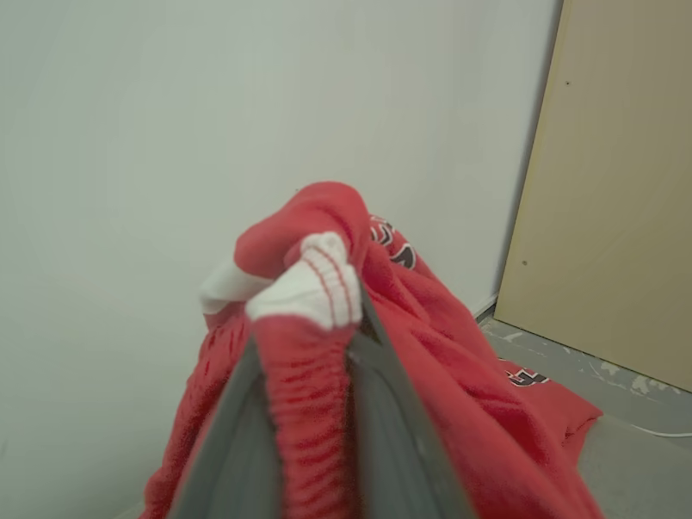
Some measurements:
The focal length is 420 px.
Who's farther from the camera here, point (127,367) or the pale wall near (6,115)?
point (127,367)
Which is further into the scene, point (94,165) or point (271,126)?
point (271,126)
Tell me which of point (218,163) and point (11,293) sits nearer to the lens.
point (11,293)
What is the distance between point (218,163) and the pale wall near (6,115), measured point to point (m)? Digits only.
0.202
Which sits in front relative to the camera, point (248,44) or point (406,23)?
point (248,44)
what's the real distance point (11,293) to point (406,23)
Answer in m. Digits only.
0.631
